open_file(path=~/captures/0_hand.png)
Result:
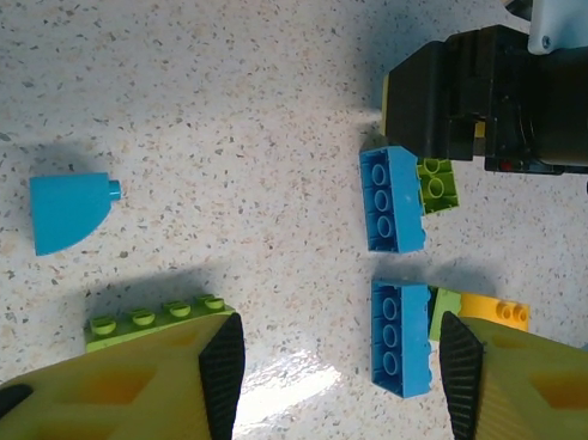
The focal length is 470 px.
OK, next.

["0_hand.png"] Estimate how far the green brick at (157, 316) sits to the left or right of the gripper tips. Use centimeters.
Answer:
left 8.4 cm
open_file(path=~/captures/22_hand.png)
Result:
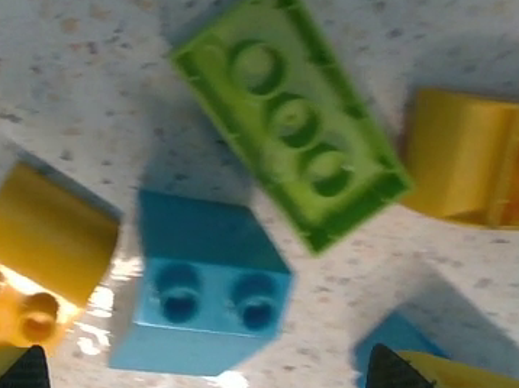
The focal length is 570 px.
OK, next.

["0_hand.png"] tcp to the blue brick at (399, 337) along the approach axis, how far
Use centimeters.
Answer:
approx. 13.1 cm
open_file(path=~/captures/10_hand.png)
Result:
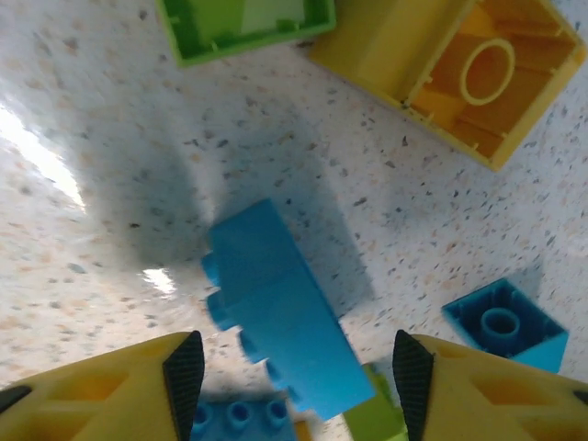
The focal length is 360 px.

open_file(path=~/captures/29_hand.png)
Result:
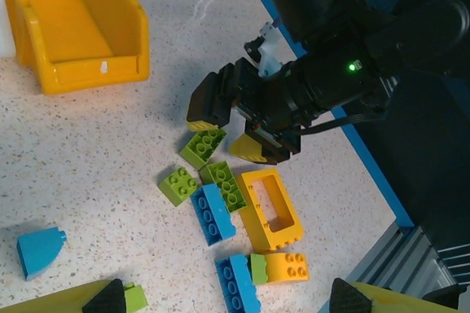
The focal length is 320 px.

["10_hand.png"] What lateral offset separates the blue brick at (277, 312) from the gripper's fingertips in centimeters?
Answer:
left 0.5 cm
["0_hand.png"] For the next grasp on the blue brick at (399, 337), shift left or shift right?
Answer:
right
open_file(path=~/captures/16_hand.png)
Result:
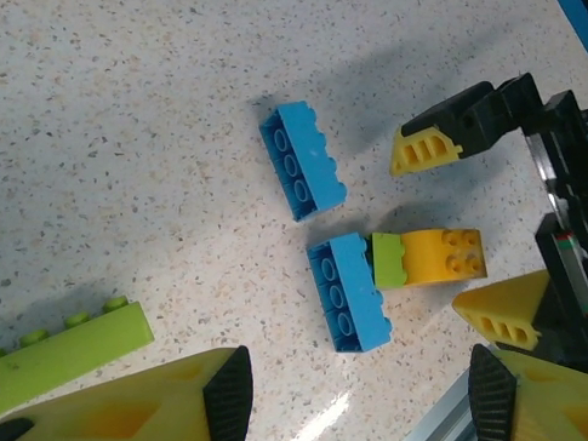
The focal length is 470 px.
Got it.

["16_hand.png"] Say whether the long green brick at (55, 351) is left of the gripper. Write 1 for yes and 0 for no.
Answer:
1
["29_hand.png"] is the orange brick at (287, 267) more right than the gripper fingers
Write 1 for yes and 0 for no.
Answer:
1
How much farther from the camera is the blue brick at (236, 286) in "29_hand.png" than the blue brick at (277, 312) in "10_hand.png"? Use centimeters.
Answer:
25.1 cm
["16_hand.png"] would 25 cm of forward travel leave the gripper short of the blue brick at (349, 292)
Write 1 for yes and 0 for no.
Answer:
0
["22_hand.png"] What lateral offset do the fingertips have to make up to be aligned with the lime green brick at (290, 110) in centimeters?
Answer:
right 1.9 cm
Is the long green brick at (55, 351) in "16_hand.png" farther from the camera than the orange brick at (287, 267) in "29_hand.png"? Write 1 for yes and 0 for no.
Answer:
0
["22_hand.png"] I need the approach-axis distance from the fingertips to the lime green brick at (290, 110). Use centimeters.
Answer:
approx. 6.0 cm
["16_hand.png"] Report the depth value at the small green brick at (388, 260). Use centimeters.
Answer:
approx. 27.3 cm
